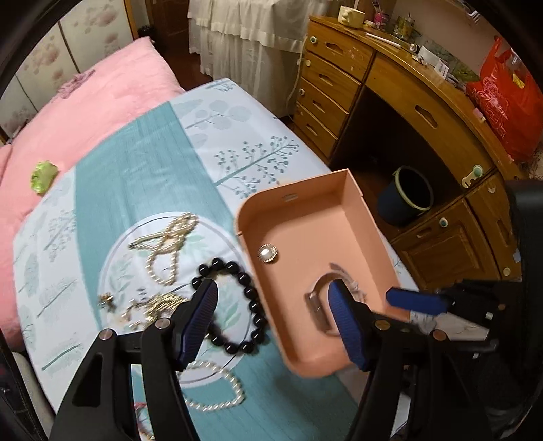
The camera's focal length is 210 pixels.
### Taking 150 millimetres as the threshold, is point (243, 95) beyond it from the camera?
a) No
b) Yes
b

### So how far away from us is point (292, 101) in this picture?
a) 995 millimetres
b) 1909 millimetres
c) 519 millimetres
a

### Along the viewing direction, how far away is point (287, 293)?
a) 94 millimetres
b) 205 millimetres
b

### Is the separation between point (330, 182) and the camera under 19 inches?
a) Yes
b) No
a

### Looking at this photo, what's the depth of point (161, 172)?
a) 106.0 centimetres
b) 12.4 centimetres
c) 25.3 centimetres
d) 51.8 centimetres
c

